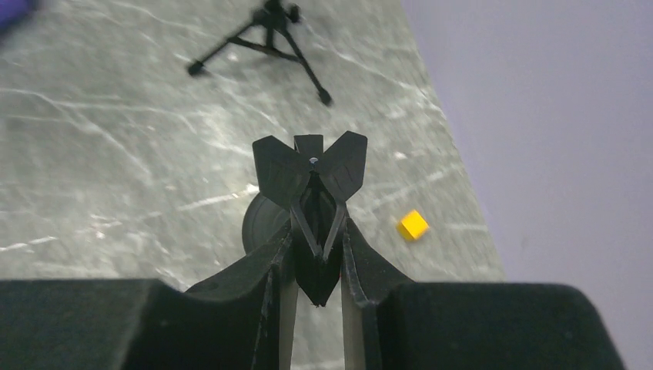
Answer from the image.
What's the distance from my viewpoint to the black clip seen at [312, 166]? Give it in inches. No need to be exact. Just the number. 6
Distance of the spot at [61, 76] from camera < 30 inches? yes
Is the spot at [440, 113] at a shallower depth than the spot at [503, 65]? no
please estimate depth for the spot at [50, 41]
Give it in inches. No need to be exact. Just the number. 15
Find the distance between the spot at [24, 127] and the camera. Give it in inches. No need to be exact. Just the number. 14
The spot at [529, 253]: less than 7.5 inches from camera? no
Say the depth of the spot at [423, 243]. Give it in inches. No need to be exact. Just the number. 17
